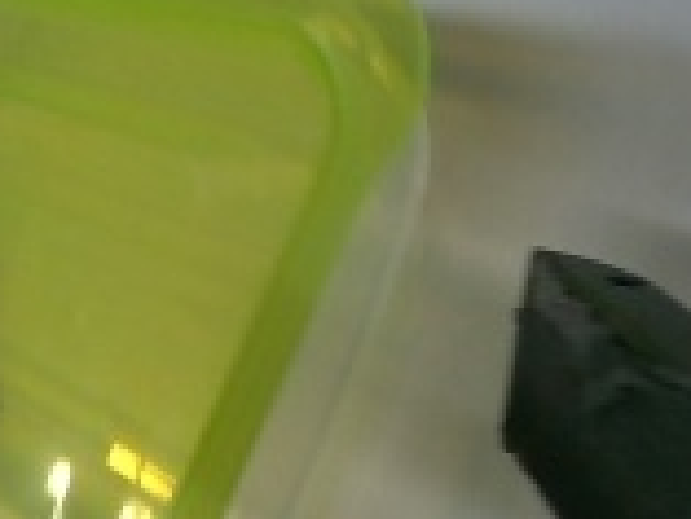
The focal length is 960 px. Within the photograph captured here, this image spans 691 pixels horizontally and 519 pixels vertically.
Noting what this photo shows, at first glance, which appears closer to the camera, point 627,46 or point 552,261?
point 552,261

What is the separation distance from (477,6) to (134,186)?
7.0cm

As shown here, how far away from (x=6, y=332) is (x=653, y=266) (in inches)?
4.88

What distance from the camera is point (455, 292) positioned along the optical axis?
156 mm

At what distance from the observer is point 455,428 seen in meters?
0.15

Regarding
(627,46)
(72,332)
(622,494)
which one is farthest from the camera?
(72,332)

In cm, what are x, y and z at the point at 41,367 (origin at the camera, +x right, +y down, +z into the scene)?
(-6.2, 2.2, 18.7)

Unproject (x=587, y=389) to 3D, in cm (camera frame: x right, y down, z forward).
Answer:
(2.0, 1.1, 8.9)

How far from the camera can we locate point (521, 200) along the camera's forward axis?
15.6 centimetres

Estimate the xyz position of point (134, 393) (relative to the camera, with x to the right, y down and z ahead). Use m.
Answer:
(-0.040, 0.025, 0.177)

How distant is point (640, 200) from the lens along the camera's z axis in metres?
0.15

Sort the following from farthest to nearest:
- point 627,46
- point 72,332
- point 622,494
point 72,332 → point 627,46 → point 622,494

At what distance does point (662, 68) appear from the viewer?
5.98 inches

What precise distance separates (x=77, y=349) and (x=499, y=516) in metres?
0.09

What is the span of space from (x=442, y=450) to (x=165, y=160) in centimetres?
7.4

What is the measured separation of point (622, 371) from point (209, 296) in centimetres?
10.2

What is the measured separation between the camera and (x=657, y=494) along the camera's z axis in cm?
8.0

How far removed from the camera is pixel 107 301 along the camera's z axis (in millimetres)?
182

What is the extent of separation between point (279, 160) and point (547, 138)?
1.79 inches

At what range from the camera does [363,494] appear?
0.15 meters

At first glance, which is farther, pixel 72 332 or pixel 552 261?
pixel 72 332

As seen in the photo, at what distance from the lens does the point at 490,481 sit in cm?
14.6

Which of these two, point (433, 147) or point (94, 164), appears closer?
point (433, 147)
